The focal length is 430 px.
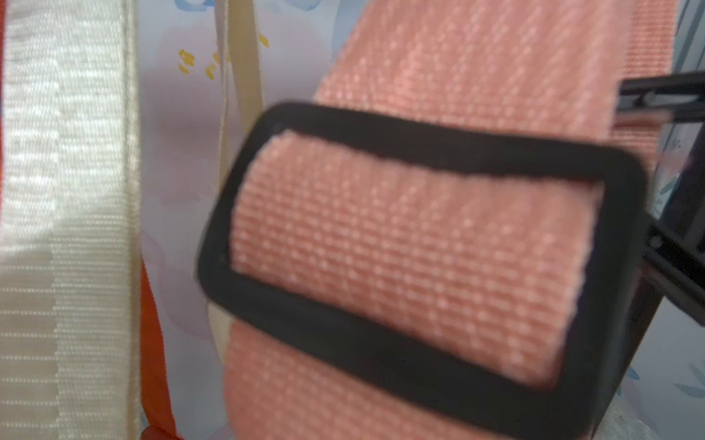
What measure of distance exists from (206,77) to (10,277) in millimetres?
288

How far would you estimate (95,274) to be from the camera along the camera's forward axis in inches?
3.42

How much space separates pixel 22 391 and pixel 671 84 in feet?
0.50

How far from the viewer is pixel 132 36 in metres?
0.09

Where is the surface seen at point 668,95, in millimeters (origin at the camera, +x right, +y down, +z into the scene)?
(72, -27, 105)

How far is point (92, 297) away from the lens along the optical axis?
0.09m

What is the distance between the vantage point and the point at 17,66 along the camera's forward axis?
8.2 cm

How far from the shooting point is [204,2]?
323 millimetres

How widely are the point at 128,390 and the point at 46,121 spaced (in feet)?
0.18

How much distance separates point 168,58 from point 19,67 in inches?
10.50

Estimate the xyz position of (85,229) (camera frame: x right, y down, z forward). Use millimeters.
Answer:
(-55, 2, 86)

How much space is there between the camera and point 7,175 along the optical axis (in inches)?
3.21

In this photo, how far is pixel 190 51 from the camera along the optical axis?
12.95 inches

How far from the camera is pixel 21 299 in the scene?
8.3 cm

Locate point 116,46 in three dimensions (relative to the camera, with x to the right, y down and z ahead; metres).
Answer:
(-0.049, -0.033, 0.087)

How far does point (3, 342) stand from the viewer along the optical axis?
0.272ft
